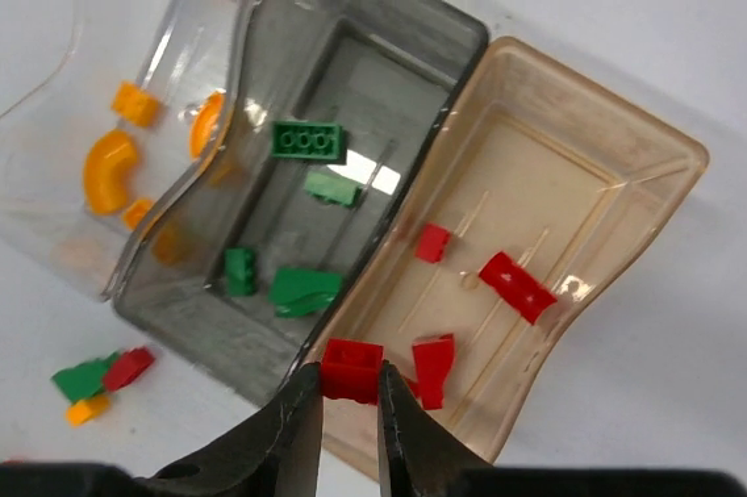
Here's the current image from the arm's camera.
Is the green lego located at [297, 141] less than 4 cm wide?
Yep.

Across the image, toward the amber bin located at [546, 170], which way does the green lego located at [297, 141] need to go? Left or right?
Right.

